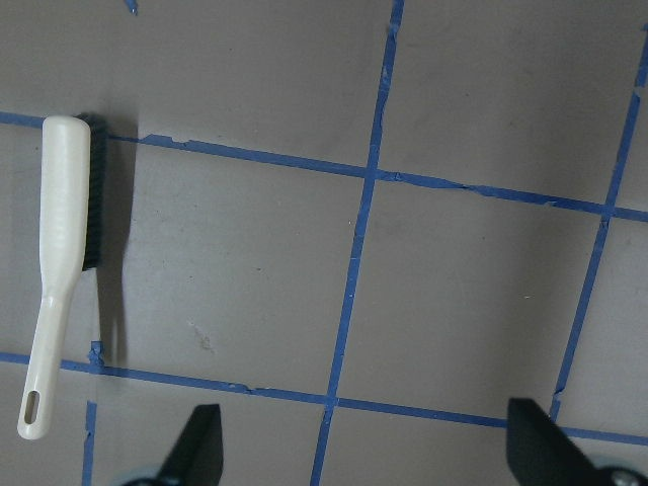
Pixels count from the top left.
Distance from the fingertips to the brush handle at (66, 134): 358 mm.
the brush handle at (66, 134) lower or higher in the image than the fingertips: Higher.
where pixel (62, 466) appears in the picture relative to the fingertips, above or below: Below.
